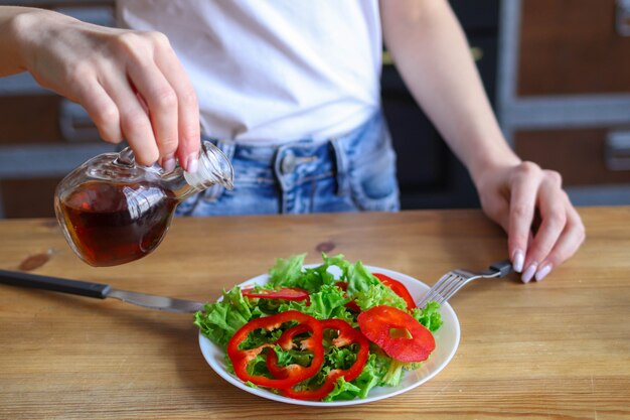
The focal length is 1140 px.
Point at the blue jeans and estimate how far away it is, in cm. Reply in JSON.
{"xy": [306, 175], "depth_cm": 144.2}
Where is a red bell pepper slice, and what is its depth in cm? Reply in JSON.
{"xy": [253, 353], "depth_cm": 100.7}
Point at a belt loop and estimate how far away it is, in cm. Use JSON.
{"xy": [341, 167], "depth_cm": 145.8}
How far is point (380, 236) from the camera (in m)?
1.295
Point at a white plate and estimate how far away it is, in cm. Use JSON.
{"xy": [376, 393], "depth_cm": 97.9}
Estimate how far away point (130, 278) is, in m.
1.212
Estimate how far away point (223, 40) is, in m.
1.390
